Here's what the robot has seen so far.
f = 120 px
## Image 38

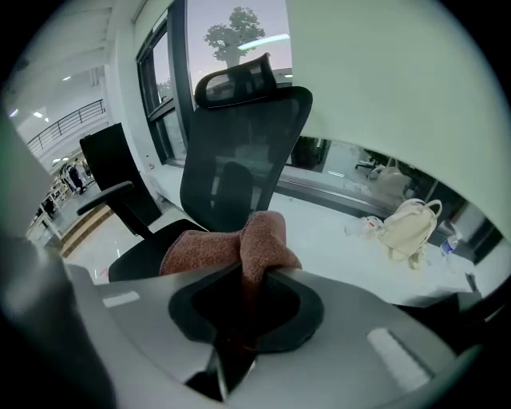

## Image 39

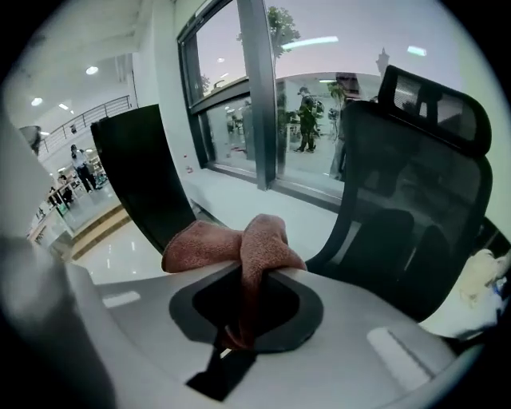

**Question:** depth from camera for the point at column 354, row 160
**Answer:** 9.5 in

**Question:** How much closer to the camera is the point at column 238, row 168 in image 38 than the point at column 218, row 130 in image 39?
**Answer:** 27.0 in

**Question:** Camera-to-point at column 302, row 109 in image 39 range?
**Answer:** 20.0 in

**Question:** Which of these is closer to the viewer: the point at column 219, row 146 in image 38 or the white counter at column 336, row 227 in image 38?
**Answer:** the point at column 219, row 146 in image 38

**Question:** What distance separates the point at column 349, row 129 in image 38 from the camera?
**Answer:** 11.9 in

